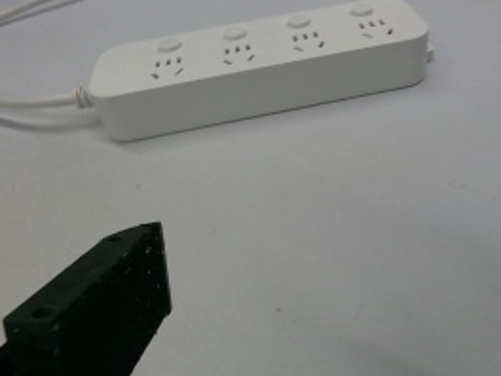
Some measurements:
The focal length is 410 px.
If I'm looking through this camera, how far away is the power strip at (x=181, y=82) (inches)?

About 8.9 inches.

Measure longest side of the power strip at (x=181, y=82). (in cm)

Roughly 19.2 centimeters.

